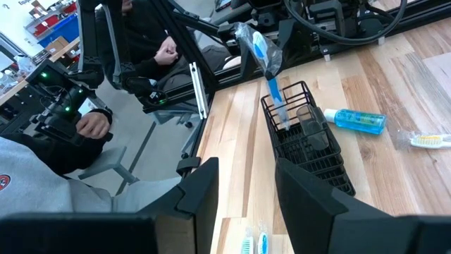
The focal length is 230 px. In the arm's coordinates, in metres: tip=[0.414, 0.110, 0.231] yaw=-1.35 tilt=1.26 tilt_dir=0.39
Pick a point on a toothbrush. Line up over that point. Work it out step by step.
Toothbrush: pixel (431, 142)
Spot straight below the gripper: below the image
Gap right in the image ~ 0.172 m
Gap up in the image ~ 0.142 m
Image right, in the arm's axes = (cos(yaw), sin(yaw)) = (cos(-1.35), sin(-1.35)) = (0.219, -0.976)
Image up, in the arm's axes = (-sin(yaw), cos(yaw)) = (0.976, 0.219)
Move = gap right * image right + gap up * image up = 0.172 * (0.219, -0.976) + 0.142 * (0.976, 0.219) = (0.176, -0.137) m
Target = tip + move = (0.414, 0.110) + (0.176, -0.137) = (0.590, -0.027) m
Distance to move = sqrt(0.176**2 + (-0.137)**2) = 0.223 m
Lined up already (within 0.02 m)? 0.223 >= 0.02, so no
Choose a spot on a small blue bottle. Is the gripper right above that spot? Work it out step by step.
Small blue bottle: pixel (363, 122)
Spot straight below the gripper: below the image
Gap right in the image ~ 0.117 m
Gap up in the image ~ 0.202 m
Image right, in the arm's axes = (cos(yaw), sin(yaw)) = (cos(-1.35), sin(-1.35)) = (0.219, -0.976)
Image up, in the arm's axes = (-sin(yaw), cos(yaw)) = (0.976, 0.219)
Move = gap right * image right + gap up * image up = 0.117 * (0.219, -0.976) + 0.202 * (0.976, 0.219) = (0.223, -0.070) m
Target = tip + move = (0.414, 0.110) + (0.223, -0.070) = (0.637, 0.040) m
Distance to move = sqrt(0.223**2 + (-0.070)**2) = 0.234 m
Lined up (within 0.02 m)? 0.234 >= 0.02, so no
